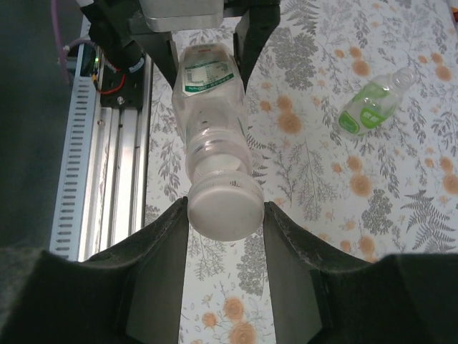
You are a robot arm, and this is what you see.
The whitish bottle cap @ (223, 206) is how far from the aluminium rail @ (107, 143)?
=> approx. 39.1 centimetres
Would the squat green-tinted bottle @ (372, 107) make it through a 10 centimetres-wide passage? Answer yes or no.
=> yes
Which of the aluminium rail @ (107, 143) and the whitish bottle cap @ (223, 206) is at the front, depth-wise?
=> the whitish bottle cap
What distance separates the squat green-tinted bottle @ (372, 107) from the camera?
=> approx. 44.3 centimetres
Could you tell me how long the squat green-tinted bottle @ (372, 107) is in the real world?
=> approx. 14.1 centimetres
